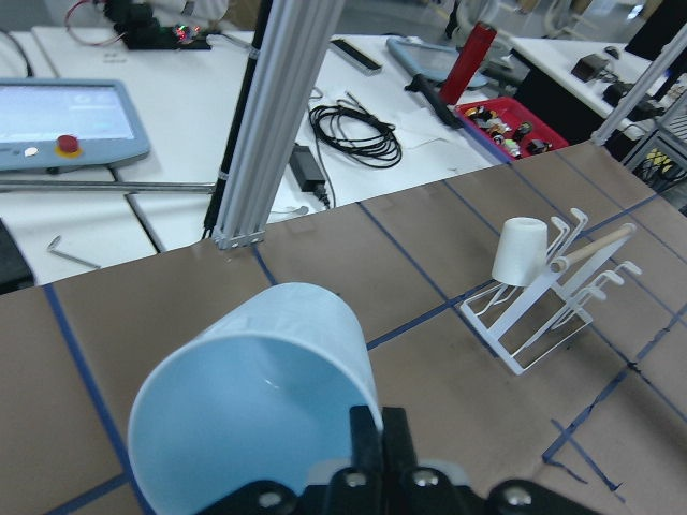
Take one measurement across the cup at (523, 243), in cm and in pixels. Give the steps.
Actual size ≈ 9.7 cm
Opposite edges: (514, 286), (530, 218)
Size in pixels = √((530 - 514)² + (286 - 218)²) = 70 px
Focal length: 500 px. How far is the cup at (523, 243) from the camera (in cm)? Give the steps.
Distance = focal length × actual size / size in pixels = 500 × 9.7 / 70 = 69.3 cm
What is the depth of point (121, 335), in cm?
54.4
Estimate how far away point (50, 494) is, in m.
0.426
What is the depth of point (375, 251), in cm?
78.8
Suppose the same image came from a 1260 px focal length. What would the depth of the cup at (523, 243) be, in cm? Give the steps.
Distance = focal length × actual size / size in pixels = 1260 × 9.7 / 70 = 174.6 cm
